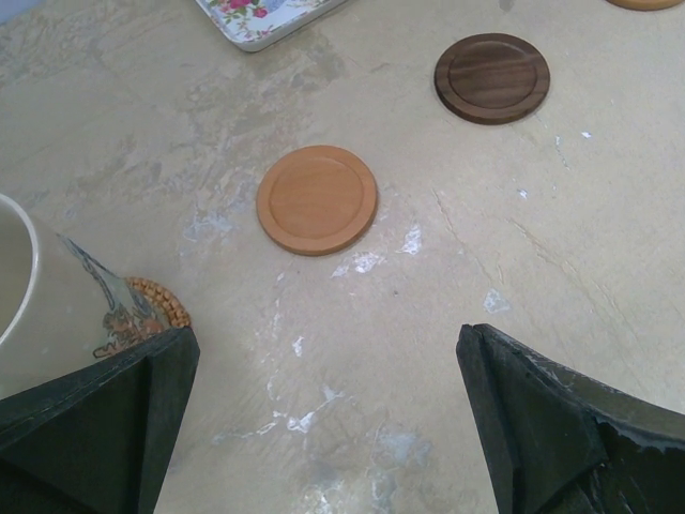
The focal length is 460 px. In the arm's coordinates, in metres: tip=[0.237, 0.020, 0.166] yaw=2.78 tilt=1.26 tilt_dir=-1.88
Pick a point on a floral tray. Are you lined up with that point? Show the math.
Floral tray: pixel (254, 32)
Where the gripper would land if lowered straight down: (374, 402)
Error right in the image ≈ -0.103 m
Error up in the image ≈ 0.321 m
Image right, in the arm's axes = (cos(yaw), sin(yaw)) = (cos(2.78), sin(2.78)) = (-0.935, 0.354)
Image up, in the arm's axes = (-sin(yaw), cos(yaw)) = (-0.354, -0.935)
Move = error right × image right + error up × image up = -0.103 × (-0.935, 0.354) + 0.321 × (-0.354, -0.935) = (-0.017, -0.337) m
Goal = tip + move = (0.237, 0.020) + (-0.017, -0.337) = (0.220, -0.317) m
Length of the move = √((-0.017)² + (-0.337)²) = 0.337 m
Lined up (within 0.02 m)? 0.337 ≥ 0.02, so no
